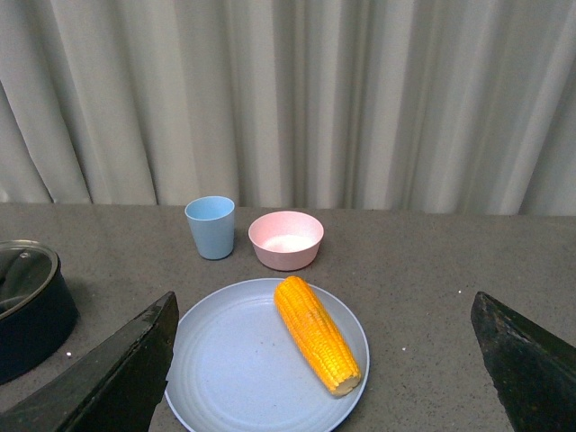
To be in line with the corn, the fingertips should slide 25 millimetres right.
Pointing the TCP at the corn means moving it in the image down.
The gripper's remaining advance to be level with the corn is 188 millimetres.
